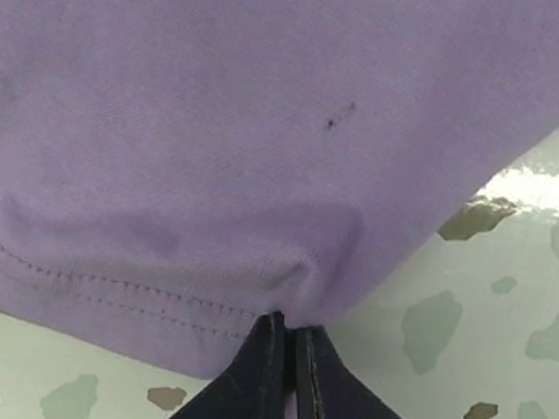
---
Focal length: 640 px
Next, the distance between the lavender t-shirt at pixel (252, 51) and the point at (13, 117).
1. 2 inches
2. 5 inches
1
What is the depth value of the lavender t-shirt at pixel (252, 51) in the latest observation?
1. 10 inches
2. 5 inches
2
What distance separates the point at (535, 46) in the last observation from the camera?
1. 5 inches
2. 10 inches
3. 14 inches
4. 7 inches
1
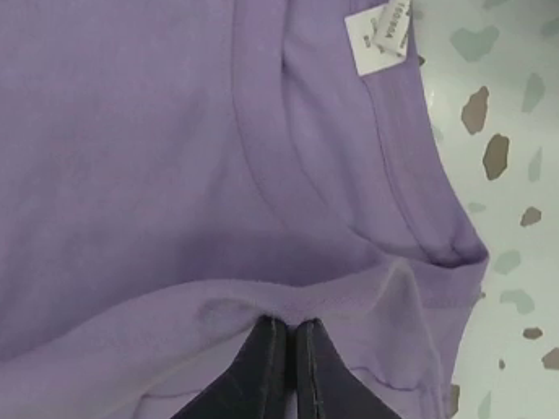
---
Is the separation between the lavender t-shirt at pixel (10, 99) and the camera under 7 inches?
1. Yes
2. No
2
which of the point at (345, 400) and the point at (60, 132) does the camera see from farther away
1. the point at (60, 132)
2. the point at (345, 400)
1
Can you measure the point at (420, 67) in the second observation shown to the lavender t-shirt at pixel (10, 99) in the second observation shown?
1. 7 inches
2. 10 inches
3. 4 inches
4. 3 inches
1
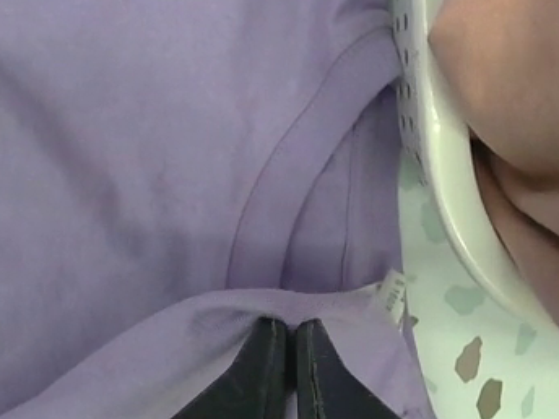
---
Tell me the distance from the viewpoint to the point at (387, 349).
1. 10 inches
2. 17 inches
1
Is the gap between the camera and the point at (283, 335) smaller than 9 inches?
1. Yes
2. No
1
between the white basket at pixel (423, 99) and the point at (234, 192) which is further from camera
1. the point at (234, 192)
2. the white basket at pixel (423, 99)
1
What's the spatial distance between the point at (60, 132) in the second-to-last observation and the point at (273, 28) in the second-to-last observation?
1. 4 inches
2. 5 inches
1
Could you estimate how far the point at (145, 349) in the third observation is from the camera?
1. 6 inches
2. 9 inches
2
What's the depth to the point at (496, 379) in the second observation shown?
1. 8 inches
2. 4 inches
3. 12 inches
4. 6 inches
3
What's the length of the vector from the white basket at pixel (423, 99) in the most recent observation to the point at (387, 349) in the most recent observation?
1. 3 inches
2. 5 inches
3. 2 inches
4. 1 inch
2
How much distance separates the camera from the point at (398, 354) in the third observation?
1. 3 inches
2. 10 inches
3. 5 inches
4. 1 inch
2
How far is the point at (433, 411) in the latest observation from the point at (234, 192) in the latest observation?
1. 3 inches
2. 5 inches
2
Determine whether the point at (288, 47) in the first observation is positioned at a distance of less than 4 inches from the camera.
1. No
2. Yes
1
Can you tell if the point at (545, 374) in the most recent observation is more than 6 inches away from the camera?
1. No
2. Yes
2
